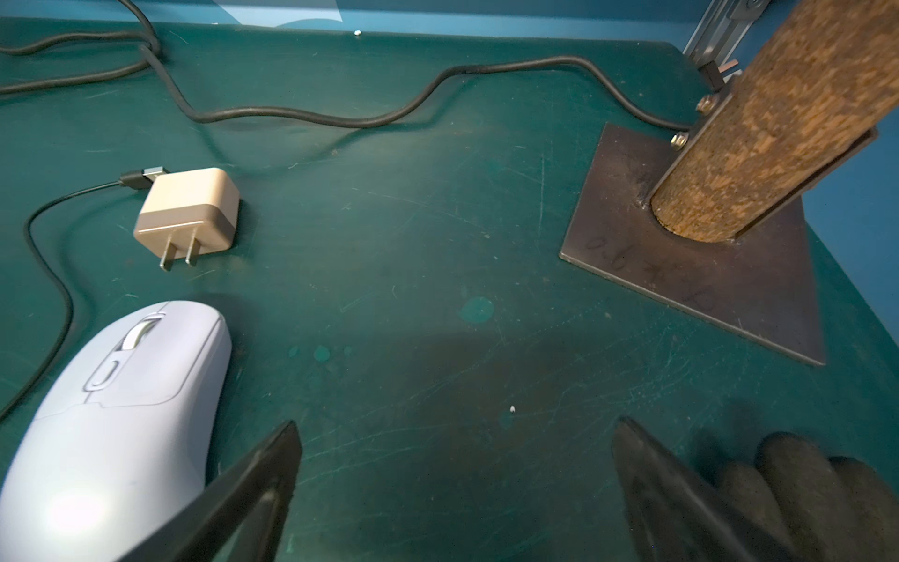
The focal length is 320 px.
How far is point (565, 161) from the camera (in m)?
0.257
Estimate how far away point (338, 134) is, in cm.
26.2
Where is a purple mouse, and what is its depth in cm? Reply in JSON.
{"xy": [122, 413], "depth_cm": 12.3}
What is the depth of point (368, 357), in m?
0.170
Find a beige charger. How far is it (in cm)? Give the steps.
Location: (187, 214)
Edges: (181, 172), (191, 254)
Size in the image = sqrt((191 - 181)**2 + (254 - 172)**2) = 83 px
Physical size ~ 4.9 cm
Depth = focal length * physical size / size in the image = 320 * 4.9 / 83 = 18.9 cm
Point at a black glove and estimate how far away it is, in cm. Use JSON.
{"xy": [802, 486], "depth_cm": 13.0}
